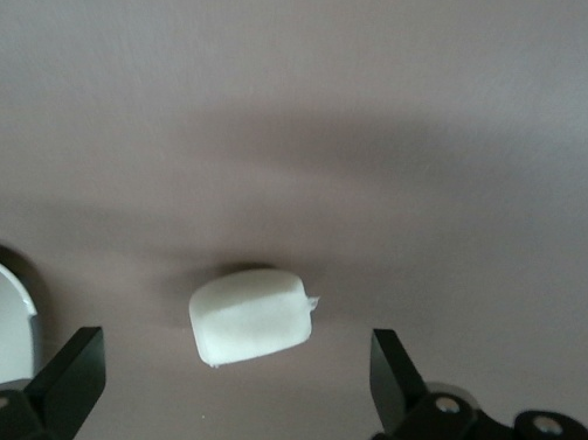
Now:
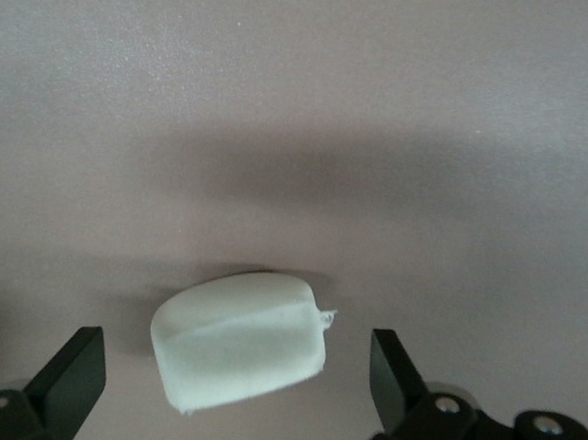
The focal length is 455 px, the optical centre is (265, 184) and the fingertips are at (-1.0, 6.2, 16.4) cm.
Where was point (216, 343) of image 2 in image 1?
[235, 319]
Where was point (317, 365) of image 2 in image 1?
[305, 335]
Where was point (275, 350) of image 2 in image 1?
[275, 324]
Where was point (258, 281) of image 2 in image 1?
[265, 275]
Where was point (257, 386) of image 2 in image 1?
[263, 349]
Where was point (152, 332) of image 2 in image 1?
[190, 310]
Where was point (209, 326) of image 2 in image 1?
[230, 307]
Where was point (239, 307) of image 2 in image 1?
[250, 294]
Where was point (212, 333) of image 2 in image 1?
[232, 312]
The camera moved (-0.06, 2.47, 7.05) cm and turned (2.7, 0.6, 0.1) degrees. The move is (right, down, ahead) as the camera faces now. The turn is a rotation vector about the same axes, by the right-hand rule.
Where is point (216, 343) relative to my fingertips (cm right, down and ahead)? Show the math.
Same point in image 1: (235, 319)
Lens distortion: small
With the camera's turn undone = (235, 319) rotated by (-2.7, -0.6, -0.1) degrees = (230, 343)
Disparity in x = 230 - 216 = 14 px
Pixels from centre = 230 - 265 = -35 px
Depth = (focal length · move right - pixels from centre · move ahead) / disparity = (455 · (-0.06) - (-35) · 7.05) / 14 = (-27.3 - (-246.75)) / 14 = 219.45 / 14 = 15.7 cm
Right of the camera = (x - centre x) · depth / focal length = (216 - 265) · 15.7 / 455 = -1.7 cm
Down from the camera = (y - centre y) · depth / focal length = (343 - 184) · 15.7 / 455 = 5.5 cm
Offset = (right, down, depth) - fingertips = (-1.7, 5.5, 15.7) - (-1.0, 6.2, 16.4) = (-0.7, -0.7, -0.7) cm
Between the fingers? yes
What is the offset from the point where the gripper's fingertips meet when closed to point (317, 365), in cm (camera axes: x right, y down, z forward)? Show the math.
Same point in image 1: (305, 335)
Lens distortion: small
With the camera's turn undone = (305, 335) rotated by (-2.7, -0.6, -0.1) degrees = (301, 359)
Disparity in x = 301 - 317 = -16 px
Pixels from centre = 301 - 265 = 36 px
Depth = (focal length · move right - pixels from centre · move ahead) / disparity = (455 · (-0.06) - 36 · 7.05) / (-16) = (-27.3 - 253.8) / (-16) = -281.1 / (-16) = 17.6 cm
Right of the camera = (x - centre x) · depth / focal length = (317 - 265) · 17.6 / 455 = 2.0 cm
Down from the camera = (y - centre y) · depth / focal length = (365 - 184) · 17.6 / 455 = 7.0 cm
Offset = (right, down, depth) - fingertips = (2.0, 7.0, 17.6) - (-1.0, 6.2, 16.4) = (3.0, 0.8, 1.2) cm
Between the fingers? maybe
